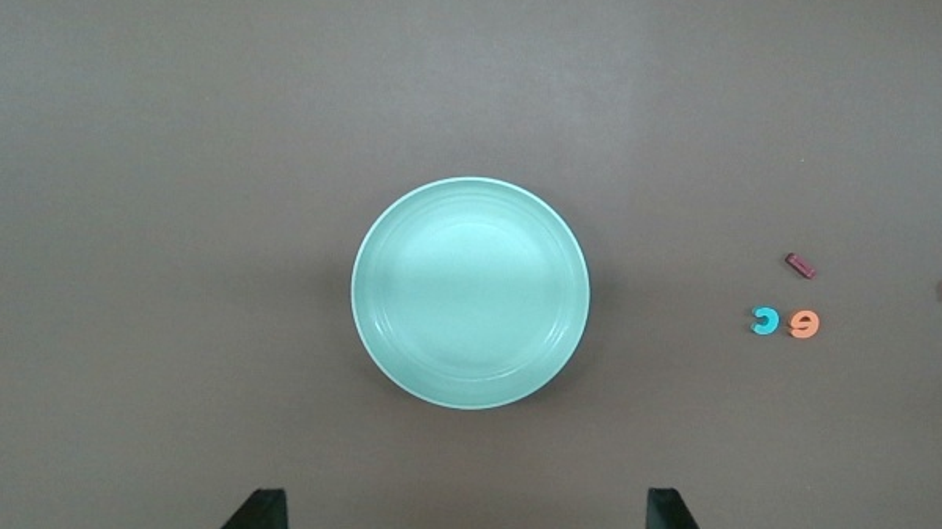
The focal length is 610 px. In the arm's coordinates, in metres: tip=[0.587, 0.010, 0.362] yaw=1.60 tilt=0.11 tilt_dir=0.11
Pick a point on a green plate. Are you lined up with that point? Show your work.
Green plate: pixel (468, 273)
Going straight down, the gripper lands at: (491, 260)
Error right in the image: about -0.019 m
Error up in the image: about -0.011 m
Image right, in the arm's axes = (cos(yaw), sin(yaw)) = (cos(1.60), sin(1.60)) = (-0.029, 1.000)
Image up, in the arm's axes = (-sin(yaw), cos(yaw)) = (-1.000, -0.029)
Move = error right * image right + error up * image up = -0.019 * (-0.029, 1.000) + (-0.011) * (-1.000, -0.029) = (0.012, -0.019) m
Goal = tip + move = (0.587, 0.010) + (0.012, -0.019) = (0.599, -0.009) m
Length of the move = sqrt(0.012^2 + (-0.019)^2) = 0.022 m
Lined up (within 0.02 m)? 0.022 >= 0.02, so no
